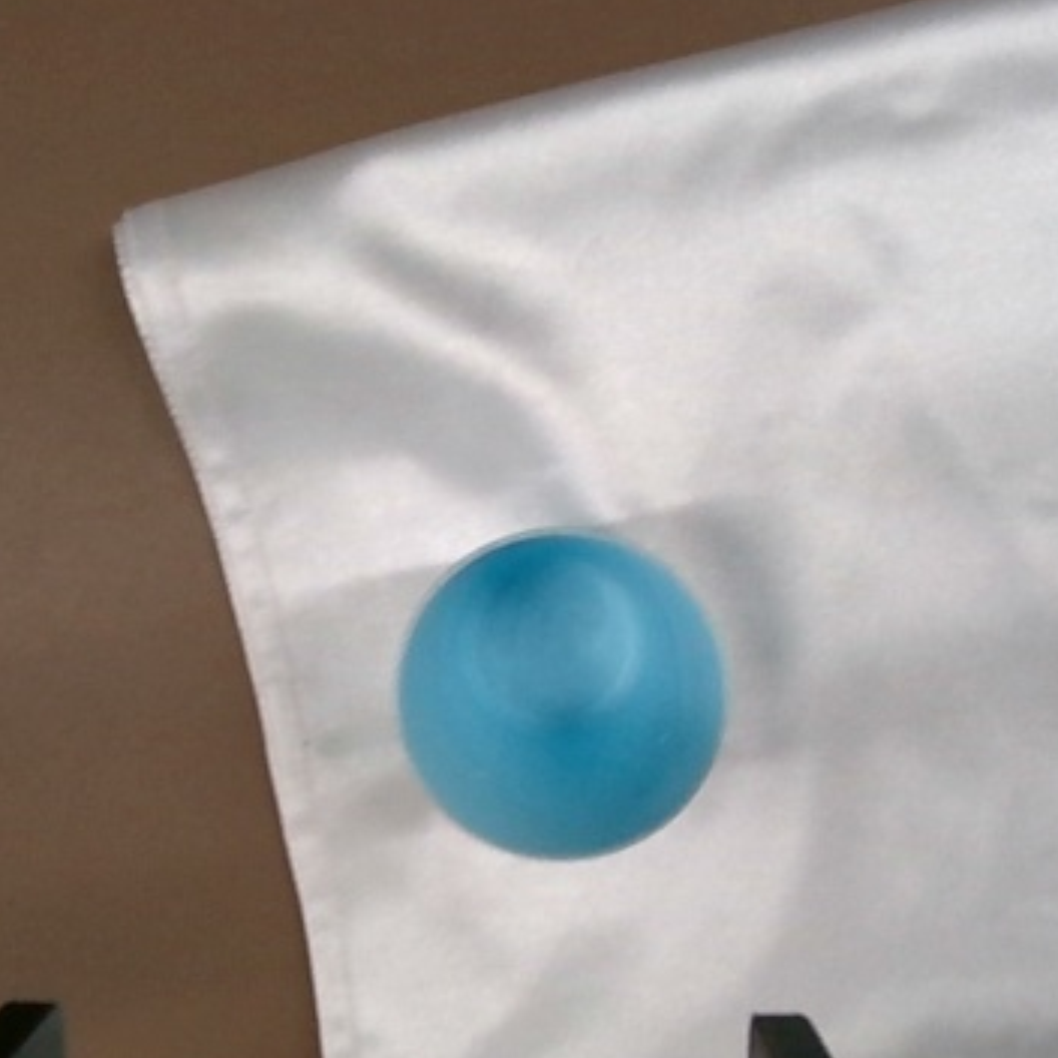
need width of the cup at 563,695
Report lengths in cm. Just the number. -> 7.5
